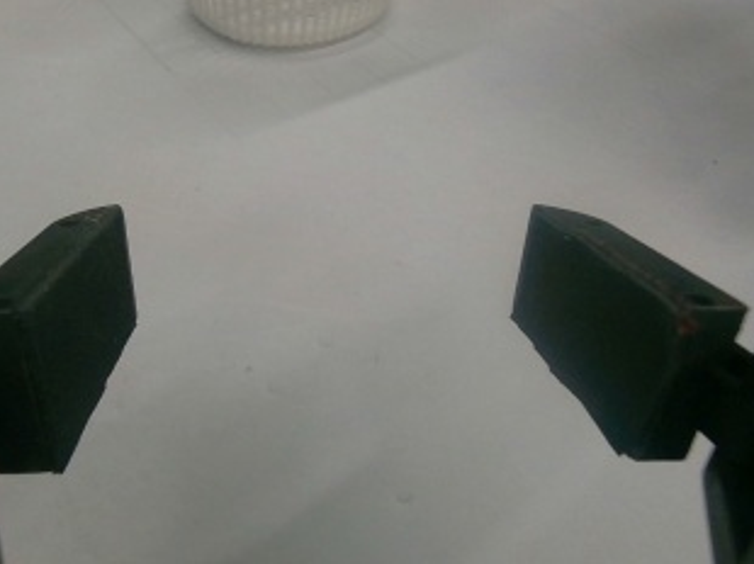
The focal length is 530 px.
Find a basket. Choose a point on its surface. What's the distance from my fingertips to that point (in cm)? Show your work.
Where the fingertips would meet: at (325, 249), depth ≈ 10.8 cm
Basket: at (293, 10), depth ≈ 27.2 cm
Forward = object depth − fingertip depth = 27.2 − 10.8 = 16.4 cm
Right of the fingertips ≈ -0.9 cm
Down from the fingertips ≈ -13.1 cm
Total distance = √(forward² + right² + down²) = √(16.4² + (-0.9)² + (-13.1)²) = 21.0 cm
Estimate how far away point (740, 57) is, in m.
0.320
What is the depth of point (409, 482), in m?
0.157
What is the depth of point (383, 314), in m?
0.192
